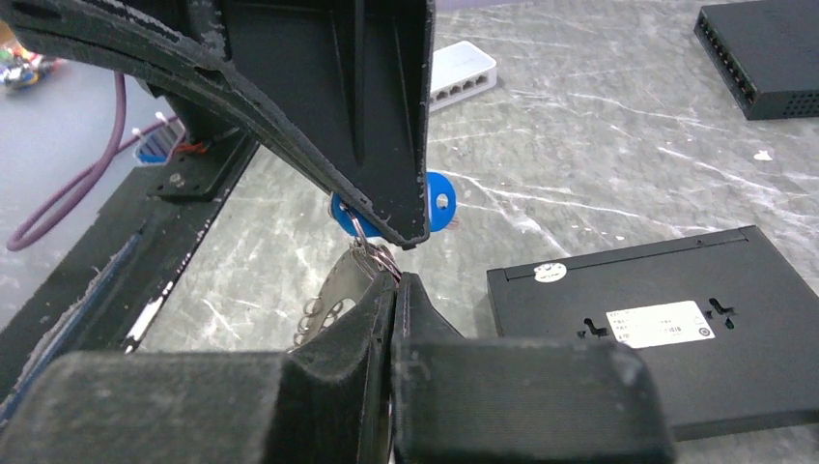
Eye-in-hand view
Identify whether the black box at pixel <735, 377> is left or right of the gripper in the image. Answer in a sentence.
From the hand's current position, the black box at pixel <735, 377> is to the right.
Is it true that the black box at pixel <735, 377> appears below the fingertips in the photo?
Yes.
